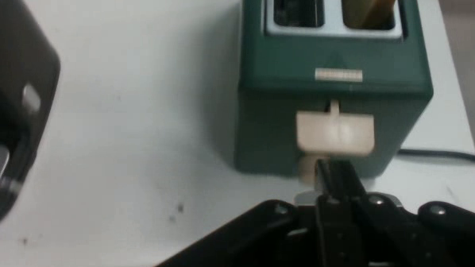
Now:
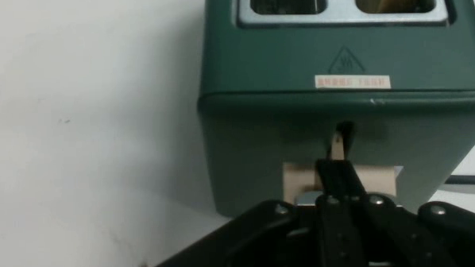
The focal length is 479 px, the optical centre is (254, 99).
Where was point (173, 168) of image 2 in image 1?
[200, 135]
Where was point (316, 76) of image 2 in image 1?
[316, 69]
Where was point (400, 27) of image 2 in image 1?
[371, 40]
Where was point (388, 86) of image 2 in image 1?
[361, 78]
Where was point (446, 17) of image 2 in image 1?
[401, 33]
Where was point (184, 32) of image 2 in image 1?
[208, 30]
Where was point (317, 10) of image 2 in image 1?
[317, 25]
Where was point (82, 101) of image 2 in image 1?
[128, 80]
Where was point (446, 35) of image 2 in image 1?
[400, 46]
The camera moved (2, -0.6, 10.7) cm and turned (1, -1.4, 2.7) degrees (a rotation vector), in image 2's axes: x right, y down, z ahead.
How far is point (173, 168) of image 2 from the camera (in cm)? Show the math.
In image 1: (200, 135)
Lens distortion: small
With the camera's turn undone = (200, 135) rotated by (-1, 1.4, -2.7) degrees = (214, 146)
Disparity in x = 214 - 173 = 41 px
Pixels from centre = 214 - 254 = -40 px
Depth = (focal length × move right - pixels from centre × move ahead) / disparity = (479 × 2 - (-40) × 10.7) / 41 = (958 - (-428)) / 41 = 1386 / 41 = 33.8 cm
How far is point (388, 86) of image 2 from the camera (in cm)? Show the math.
In image 1: (361, 78)
Lens distortion: small
With the camera's turn undone = (361, 78) rotated by (-1, 1.4, -2.7) degrees = (372, 81)
Disparity in x = 372 - 388 = -16 px
Pixels from centre = 372 - 254 = 118 px
Depth = (focal length × move right - pixels from centre × move ahead) / disparity = (479 × 2 - 118 × 10.7) / (-16) = (958 - 1262.6) / (-16) = -304.6 / (-16) = 19.0 cm
